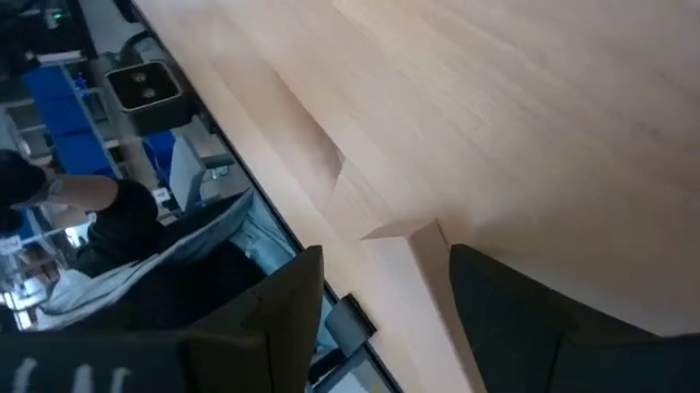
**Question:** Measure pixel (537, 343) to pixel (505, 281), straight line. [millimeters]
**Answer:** 17mm

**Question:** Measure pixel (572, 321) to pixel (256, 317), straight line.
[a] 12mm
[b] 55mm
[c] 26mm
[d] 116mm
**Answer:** b

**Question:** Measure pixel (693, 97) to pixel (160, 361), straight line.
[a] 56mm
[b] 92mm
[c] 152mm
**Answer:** b

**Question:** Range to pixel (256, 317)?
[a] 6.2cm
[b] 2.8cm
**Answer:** a

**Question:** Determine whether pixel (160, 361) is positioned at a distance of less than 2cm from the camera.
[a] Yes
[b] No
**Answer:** b

